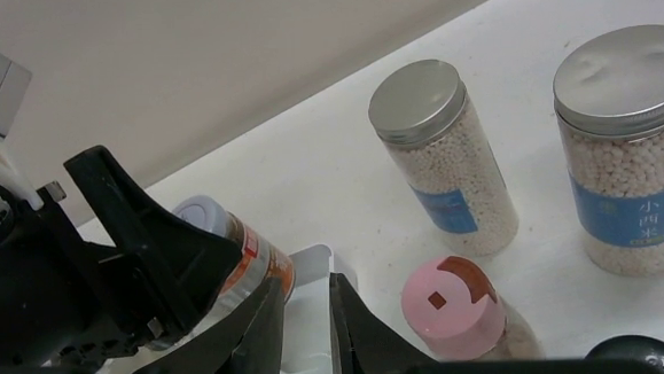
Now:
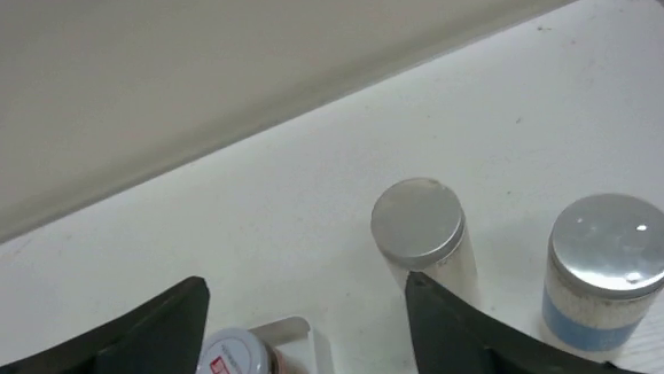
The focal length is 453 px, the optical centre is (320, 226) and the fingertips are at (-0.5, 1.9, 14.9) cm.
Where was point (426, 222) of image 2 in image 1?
[422, 95]
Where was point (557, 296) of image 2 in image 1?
[575, 164]
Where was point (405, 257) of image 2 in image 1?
[399, 130]
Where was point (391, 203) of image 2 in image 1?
[388, 83]
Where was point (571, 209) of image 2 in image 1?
[578, 52]
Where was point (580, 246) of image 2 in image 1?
[588, 84]
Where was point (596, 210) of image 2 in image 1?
[603, 45]
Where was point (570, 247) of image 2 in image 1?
[576, 89]
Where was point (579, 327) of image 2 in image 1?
[607, 203]
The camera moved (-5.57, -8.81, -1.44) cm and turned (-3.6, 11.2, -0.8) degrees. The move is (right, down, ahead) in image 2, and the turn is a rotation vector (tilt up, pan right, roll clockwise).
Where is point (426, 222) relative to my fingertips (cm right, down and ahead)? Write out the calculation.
Match in image 1: (422, 95)
Lens distortion: small
Without the rotation = (422, 95) rotated by (3.6, -11.2, 0.8) degrees = (335, 68)
Disparity in y = 68 − 222 = -154 px
Pixels from centre = 68 − 226 = -158 px
Depth = (focal length × move down − pixels from centre × move ahead) ÷ disparity = (453 × (-8.81) − (-158) × (-1.44)) ÷ (-154) = (-3990.93 − 227.52) ÷ (-154) = -4218.45 ÷ (-154) = 27.4 cm
Right of the camera = (x − centre x) × depth ÷ focal length = (426 − 320) × 27.4 ÷ 453 = 6.4 cm
Down from the camera = (y − centre y) × depth ÷ focal length = (222 − 226) × 27.4 ÷ 453 = -0.2 cm
From the fingertips = (right, down, depth) − fingertips = (6.4, -0.2, 27.4) − (-0.5, 1.9, 14.9) = (6.9, -2.1, 12.5) cm
Between the fingers? no
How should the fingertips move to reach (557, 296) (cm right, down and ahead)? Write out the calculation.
Match in image 1: (575, 164)
Lens distortion: small
Without the rotation = (575, 164) rotated by (3.6, -11.2, 0.8) degrees = (471, 144)
Disparity in y = 144 − 296 = -152 px
Pixels from centre = 144 − 226 = -82 px
Depth = (focal length × move down − pixels from centre × move ahead) ÷ disparity = (453 × (-8.81) − (-82) × (-1.44)) ÷ (-152) = (-3990.93 − 118.08) ÷ (-152) = -4109.01 ÷ (-152) = 27.0 cm
Right of the camera ≈ 14.3 cm
Down from the camera ≈ 4.2 cm
From the fingertips = (right, down, depth) − fingertips = (14.3, 4.2, 27.0) − (-0.5, 1.9, 14.9) = (14.8, 2.3, 12.1) cm
Between the fingers? no
